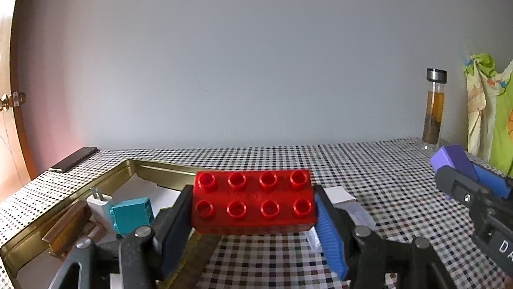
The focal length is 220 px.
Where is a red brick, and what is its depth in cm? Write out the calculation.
Pixel: (254, 200)
Edge pixels: (252, 170), (253, 234)
Apparent span = √((253 − 252)² + (234 − 170)²) = 64 px
True span ≈ 3.2 cm
Depth = focal length × true span / apparent span = 220 × 3.2 / 64 = 11.0 cm
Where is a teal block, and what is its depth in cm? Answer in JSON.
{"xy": [132, 216], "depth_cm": 18.7}
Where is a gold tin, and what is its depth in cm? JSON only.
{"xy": [146, 166], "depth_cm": 31.8}
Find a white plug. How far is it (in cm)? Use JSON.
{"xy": [98, 203], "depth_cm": 19.5}
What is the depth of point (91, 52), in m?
0.473
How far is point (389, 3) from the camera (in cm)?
42.0
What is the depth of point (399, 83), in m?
0.482
